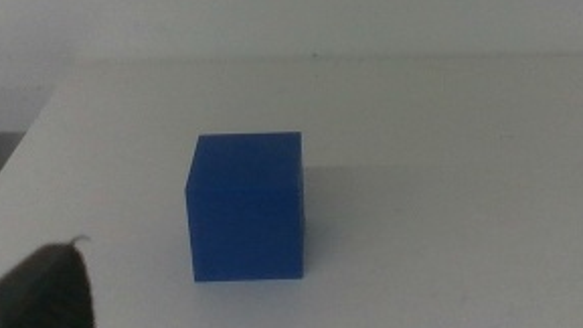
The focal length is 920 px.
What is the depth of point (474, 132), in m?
0.547
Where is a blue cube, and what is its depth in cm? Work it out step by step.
Position in the image: (245, 205)
Edge pixels: (243, 135), (247, 280)
Size in pixels = sqrt((247 - 243)^2 + (280 - 135)^2) = 145 px
Real size ≈ 6.8 cm
Distance = focal length * real size / size in pixels = 920 * 6.8 / 145 = 43.1 cm
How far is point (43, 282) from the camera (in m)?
0.103
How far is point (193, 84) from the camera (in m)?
0.616
